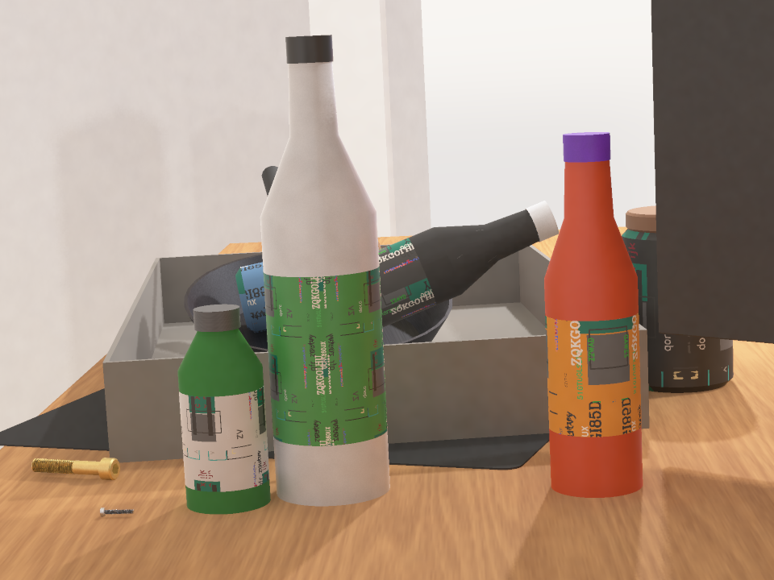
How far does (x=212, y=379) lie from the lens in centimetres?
104.0

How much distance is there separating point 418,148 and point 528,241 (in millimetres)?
5006

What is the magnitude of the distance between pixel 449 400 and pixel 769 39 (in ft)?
1.132

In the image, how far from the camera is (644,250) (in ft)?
4.353

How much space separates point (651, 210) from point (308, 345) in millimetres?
421

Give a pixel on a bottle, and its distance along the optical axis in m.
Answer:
(222, 416), 1.043 m

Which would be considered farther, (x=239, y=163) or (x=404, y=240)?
(x=239, y=163)

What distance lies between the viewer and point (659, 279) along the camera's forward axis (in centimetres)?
118.2

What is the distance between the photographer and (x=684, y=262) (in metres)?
1.166

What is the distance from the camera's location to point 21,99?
14.439 feet

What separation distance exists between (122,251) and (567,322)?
12.655 feet

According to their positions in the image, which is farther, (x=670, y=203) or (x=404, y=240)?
(x=404, y=240)

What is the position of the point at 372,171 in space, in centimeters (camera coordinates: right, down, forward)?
(-3.1, -26.0, 360.7)

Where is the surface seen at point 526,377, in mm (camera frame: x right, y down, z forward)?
(103, 65, 1212)

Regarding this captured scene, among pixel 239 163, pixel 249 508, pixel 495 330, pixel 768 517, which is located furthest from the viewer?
pixel 239 163

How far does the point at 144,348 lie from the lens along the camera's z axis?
1512mm

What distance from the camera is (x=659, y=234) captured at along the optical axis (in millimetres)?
1176

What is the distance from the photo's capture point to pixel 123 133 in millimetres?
4778
